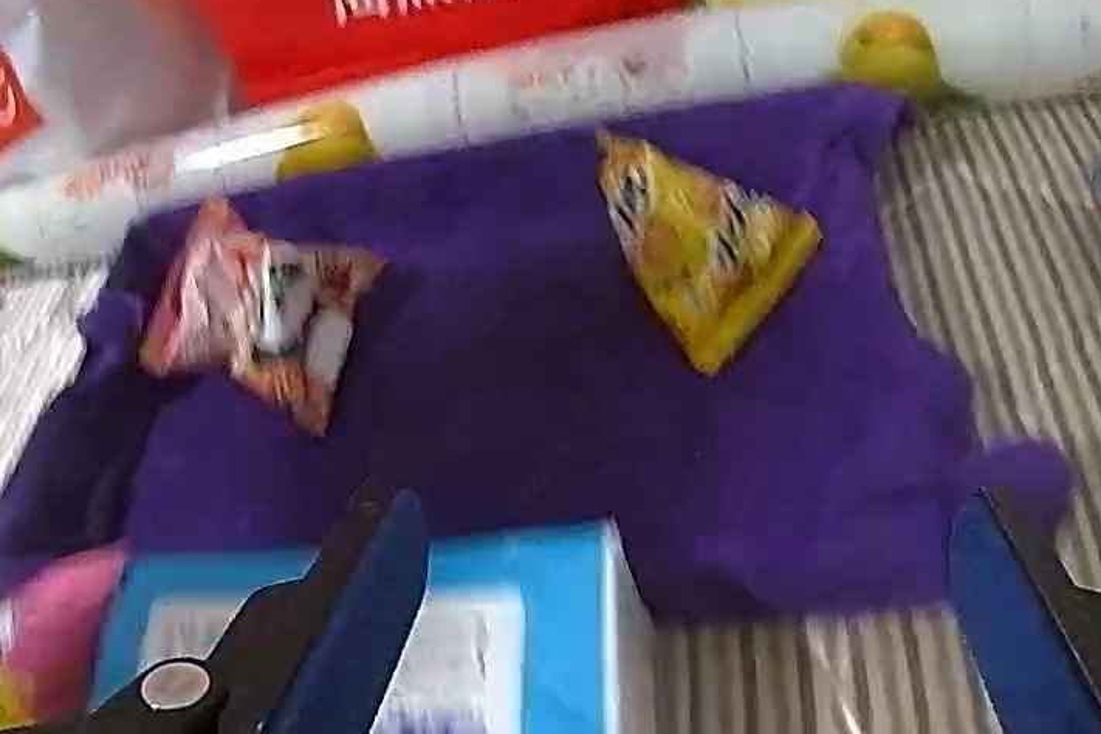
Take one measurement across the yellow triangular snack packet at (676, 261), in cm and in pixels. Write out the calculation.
Real size: about 5.4 cm
Edge pixels: (652, 312), (718, 175)
Apparent size = sqrt((718 - 652)^2 + (312 - 175)^2) = 152 px
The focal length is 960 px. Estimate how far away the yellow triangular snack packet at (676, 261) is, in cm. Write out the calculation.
Distance = focal length * real size / apparent size = 960 * 5.4 / 152 = 34.1 cm
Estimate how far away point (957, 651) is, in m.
0.250
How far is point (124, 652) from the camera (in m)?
0.216
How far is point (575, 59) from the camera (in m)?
0.395
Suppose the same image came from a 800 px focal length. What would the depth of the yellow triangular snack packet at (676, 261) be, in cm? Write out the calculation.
Distance = focal length * real size / apparent size = 800 * 5.4 / 152 = 28.4 cm
